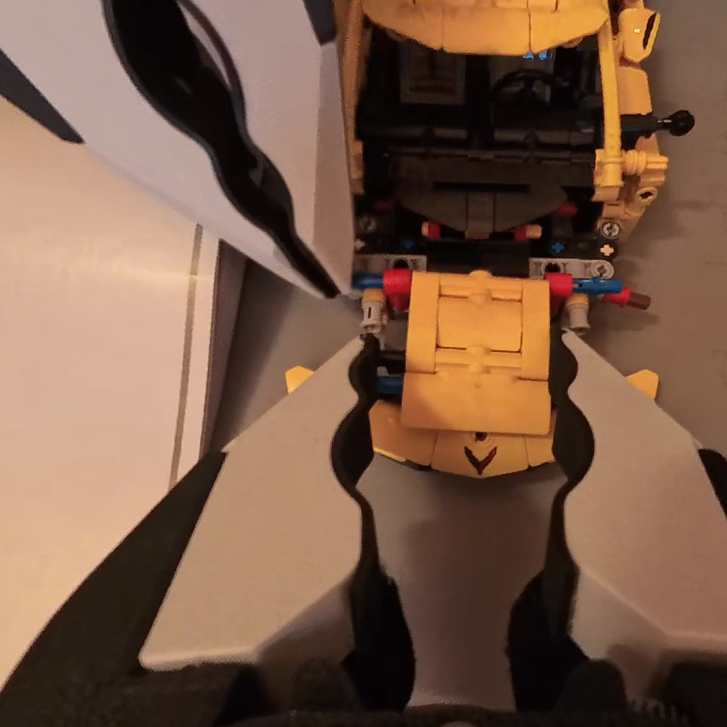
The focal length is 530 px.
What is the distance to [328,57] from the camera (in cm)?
11.7

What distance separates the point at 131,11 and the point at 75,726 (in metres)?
0.126

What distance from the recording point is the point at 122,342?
184mm

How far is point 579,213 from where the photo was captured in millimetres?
169

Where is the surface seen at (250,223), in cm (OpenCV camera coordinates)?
(-2.5, -3.4, 14.0)

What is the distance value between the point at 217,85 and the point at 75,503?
128 mm

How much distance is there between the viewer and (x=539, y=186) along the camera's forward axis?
0.156m

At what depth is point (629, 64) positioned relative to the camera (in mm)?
171

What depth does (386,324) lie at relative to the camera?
171 millimetres

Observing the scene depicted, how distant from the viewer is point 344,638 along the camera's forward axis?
2.80 inches

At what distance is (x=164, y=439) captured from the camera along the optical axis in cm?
17.8

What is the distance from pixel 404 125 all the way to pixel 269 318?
8.0 centimetres

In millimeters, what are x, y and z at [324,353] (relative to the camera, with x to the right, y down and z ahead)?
(-11, -3, 192)

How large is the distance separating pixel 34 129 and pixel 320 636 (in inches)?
7.87

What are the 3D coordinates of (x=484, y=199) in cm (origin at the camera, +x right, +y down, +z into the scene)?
(3.7, -4.9, 15.8)

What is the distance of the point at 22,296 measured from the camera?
0.191m
